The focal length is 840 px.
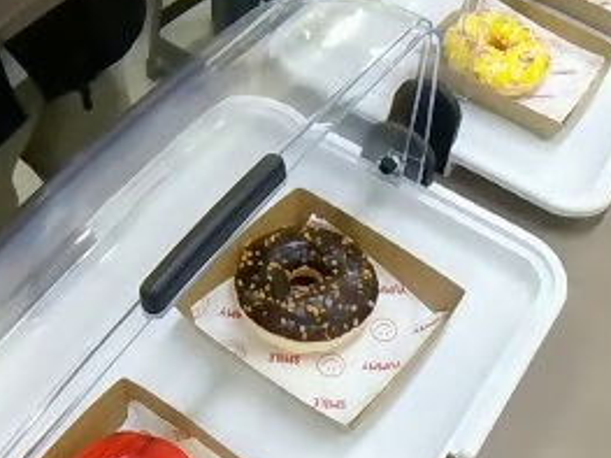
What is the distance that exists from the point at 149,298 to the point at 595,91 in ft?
1.689

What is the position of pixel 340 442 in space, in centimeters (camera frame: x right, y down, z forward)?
(2.0, 13.0, 50.2)

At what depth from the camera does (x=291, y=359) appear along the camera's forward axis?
1.743ft

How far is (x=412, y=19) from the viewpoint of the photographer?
0.476m

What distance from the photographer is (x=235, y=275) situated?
0.543 metres

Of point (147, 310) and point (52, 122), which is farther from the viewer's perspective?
point (52, 122)

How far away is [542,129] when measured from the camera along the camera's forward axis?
2.185ft

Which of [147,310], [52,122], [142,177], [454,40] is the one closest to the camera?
[147,310]

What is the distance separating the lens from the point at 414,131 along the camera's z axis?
57.5cm

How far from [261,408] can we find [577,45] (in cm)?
46.5

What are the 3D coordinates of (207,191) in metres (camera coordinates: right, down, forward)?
(-0.046, -0.018, 0.399)

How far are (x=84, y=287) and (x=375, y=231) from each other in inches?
9.81

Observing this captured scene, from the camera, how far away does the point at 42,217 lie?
0.417 meters

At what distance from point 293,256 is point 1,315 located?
221 millimetres

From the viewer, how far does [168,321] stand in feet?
1.786

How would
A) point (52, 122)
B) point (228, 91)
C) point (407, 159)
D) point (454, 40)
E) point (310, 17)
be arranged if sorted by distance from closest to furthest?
point (228, 91), point (310, 17), point (407, 159), point (454, 40), point (52, 122)

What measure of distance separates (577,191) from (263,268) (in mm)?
263

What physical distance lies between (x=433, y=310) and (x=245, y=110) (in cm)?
20.7

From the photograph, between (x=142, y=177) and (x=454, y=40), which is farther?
(x=454, y=40)

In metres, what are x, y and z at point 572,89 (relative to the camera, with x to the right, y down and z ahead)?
(0.232, -0.128, 0.714)

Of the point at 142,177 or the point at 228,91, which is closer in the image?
the point at 142,177

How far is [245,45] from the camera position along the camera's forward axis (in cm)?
48.7

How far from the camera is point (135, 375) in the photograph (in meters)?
0.521
